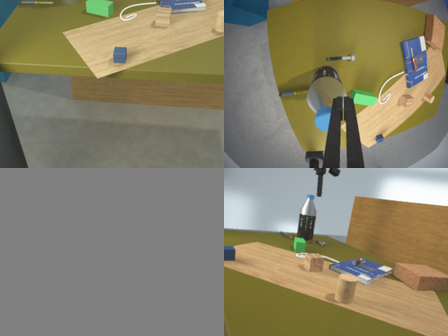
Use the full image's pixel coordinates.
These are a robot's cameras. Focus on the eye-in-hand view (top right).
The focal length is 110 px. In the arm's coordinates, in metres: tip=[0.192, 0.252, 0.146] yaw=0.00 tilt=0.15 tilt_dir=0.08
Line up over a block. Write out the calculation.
Block: at (363, 97)
Going straight down, the gripper lands at: (337, 83)
Error right in the picture ≈ 0.084 m
Error up in the picture ≈ -0.086 m
Picture right, in the arm's axes = (cos(yaw), sin(yaw)) = (cos(0.00), sin(0.00)) = (1.000, 0.000)
Picture up, in the arm's axes = (-sin(yaw), cos(yaw)) = (0.000, 1.000)
Move = error right × picture right + error up × picture up = 0.084 × (1.000, 0.000) + (-0.086) × (0.000, 1.000) = (0.084, -0.086) m
Goal = tip + move = (0.192, 0.252) + (0.084, -0.086) = (0.276, 0.166) m
Distance to move = √(0.084² + (-0.086)²) = 0.120 m
Lined up before moving (within 0.02 m)? 0.120 ≥ 0.02, so no
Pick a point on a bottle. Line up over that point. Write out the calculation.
Bottle: at (324, 94)
Going straight down, the gripper lands at: (337, 83)
Error right in the picture ≈ -0.020 m
Error up in the picture ≈ -0.006 m
Picture right, in the arm's axes = (cos(yaw), sin(yaw)) = (cos(0.00), sin(0.00)) = (1.000, 0.000)
Picture up, in the arm's axes = (-sin(yaw), cos(yaw)) = (0.000, 1.000)
Move = error right × picture right + error up × picture up = -0.020 × (1.000, 0.000) + (-0.006) × (0.000, 1.000) = (-0.020, -0.006) m
Goal = tip + move = (0.192, 0.252) + (-0.020, -0.006) = (0.172, 0.246) m
Distance to move = √((-0.020)² + (-0.006)²) = 0.021 m
Lined up before moving (within 0.02 m)? 0.021 ≥ 0.02, so no
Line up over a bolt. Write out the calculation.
Bolt: at (343, 57)
Going straight down, the gripper lands at: (337, 83)
Error right in the picture ≈ 0.029 m
Error up in the picture ≈ 0.026 m
Picture right, in the arm's axes = (cos(yaw), sin(yaw)) = (cos(0.00), sin(0.00)) = (1.000, 0.000)
Picture up, in the arm's axes = (-sin(yaw), cos(yaw)) = (0.000, 1.000)
Move = error right × picture right + error up × picture up = 0.029 × (1.000, 0.000) + 0.026 × (0.000, 1.000) = (0.029, 0.026) m
Goal = tip + move = (0.192, 0.252) + (0.029, 0.026) = (0.221, 0.278) m
Distance to move = √(0.029² + 0.026²) = 0.039 m
Lined up before moving (within 0.02 m)? 0.039 ≥ 0.02, so no
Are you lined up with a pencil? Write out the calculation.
Pencil: at (293, 93)
Going straight down, the gripper lands at: (337, 83)
Error right in the picture ≈ -0.119 m
Error up in the picture ≈ -0.068 m
Picture right, in the arm's axes = (cos(yaw), sin(yaw)) = (cos(0.00), sin(0.00)) = (1.000, 0.000)
Picture up, in the arm's axes = (-sin(yaw), cos(yaw)) = (0.000, 1.000)
Move = error right × picture right + error up × picture up = -0.119 × (1.000, 0.000) + (-0.068) × (0.000, 1.000) = (-0.119, -0.068) m
Goal = tip + move = (0.192, 0.252) + (-0.119, -0.068) = (0.073, 0.184) m
Distance to move = √((-0.119)² + (-0.068)²) = 0.137 m
Lined up (within 0.02 m)? 0.137 ≥ 0.02, so no
